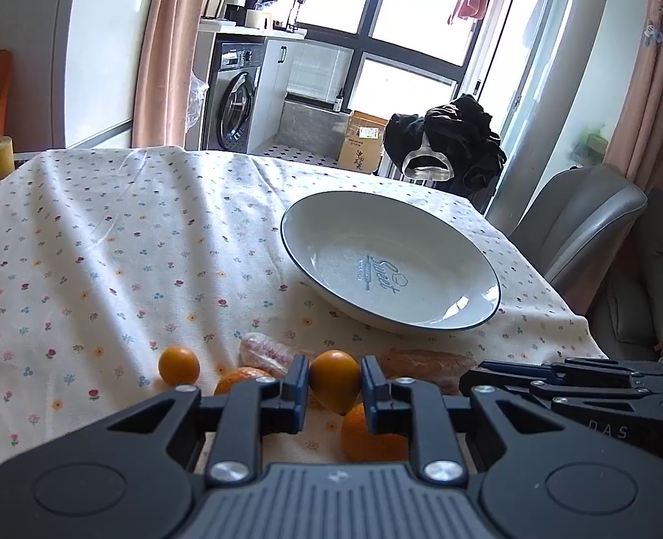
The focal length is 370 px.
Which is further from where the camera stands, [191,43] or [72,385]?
[191,43]

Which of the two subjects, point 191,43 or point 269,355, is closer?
point 269,355

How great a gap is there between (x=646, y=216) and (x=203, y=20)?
6.649ft

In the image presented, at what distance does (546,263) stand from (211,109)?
1554 millimetres

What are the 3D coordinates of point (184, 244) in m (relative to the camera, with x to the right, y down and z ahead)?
(-0.134, -0.023, 0.314)

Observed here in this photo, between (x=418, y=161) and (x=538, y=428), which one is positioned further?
(x=418, y=161)

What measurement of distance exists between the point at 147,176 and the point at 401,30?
261.7 centimetres

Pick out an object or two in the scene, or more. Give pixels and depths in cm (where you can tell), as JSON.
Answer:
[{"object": "small orange fruit", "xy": [334, 377], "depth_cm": 13.2}, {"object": "grey chair", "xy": [577, 225]}]

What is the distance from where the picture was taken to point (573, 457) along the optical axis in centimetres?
5.3

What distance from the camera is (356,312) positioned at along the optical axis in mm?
259

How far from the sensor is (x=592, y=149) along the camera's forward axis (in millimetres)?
1084

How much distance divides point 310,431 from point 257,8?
2936 millimetres

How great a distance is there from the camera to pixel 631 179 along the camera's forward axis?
35.22 inches

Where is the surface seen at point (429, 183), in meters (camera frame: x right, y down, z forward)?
(0.365, -0.322, 1.312)

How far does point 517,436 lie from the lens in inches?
2.51

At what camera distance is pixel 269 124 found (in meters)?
2.48

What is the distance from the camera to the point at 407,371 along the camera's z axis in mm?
237

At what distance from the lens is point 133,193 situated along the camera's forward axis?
36.3 cm
